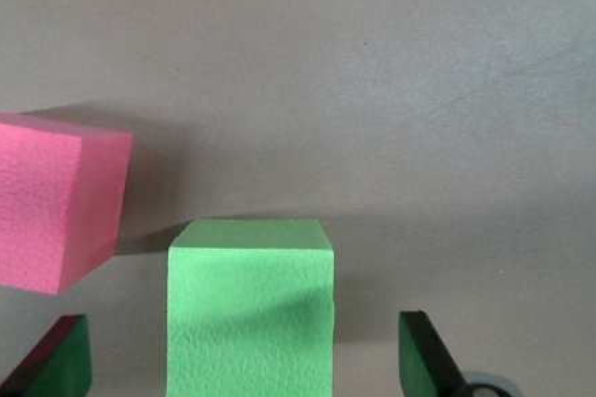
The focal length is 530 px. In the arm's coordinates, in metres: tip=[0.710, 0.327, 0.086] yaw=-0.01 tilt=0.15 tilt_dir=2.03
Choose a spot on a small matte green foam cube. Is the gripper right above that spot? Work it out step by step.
Small matte green foam cube: at (247, 316)
Going straight down, the gripper lands at: (254, 295)
Error right in the image ≈ -0.003 m
Error up in the image ≈ -0.008 m
Image right, in the arm's axes = (cos(yaw), sin(yaw)) = (cos(-0.01), sin(-0.01)) = (1.000, -0.010)
Image up, in the arm's axes = (-sin(yaw), cos(yaw)) = (0.010, 1.000)
Move = error right × image right + error up × image up = -0.003 × (1.000, -0.010) + (-0.008) × (0.010, 1.000) = (-0.003, -0.008) m
Goal = tip + move = (0.710, 0.327) + (-0.003, -0.008) = (0.707, 0.319) m
Length of the move = √((-0.003)² + (-0.008)²) = 0.009 m
Lined up (within 0.02 m)? 0.009 < 0.02, so yes
